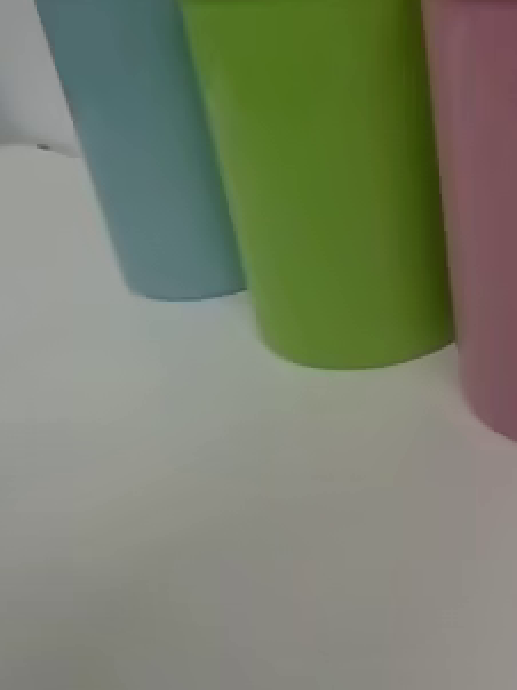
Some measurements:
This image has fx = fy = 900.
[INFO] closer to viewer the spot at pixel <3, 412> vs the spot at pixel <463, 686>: the spot at pixel <463, 686>
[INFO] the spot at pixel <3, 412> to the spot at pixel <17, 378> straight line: 1.5 inches
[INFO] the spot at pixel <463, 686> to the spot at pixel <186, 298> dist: 15.6 inches
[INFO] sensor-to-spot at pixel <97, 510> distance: 18.5 inches
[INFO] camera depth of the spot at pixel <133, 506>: 18.4 inches
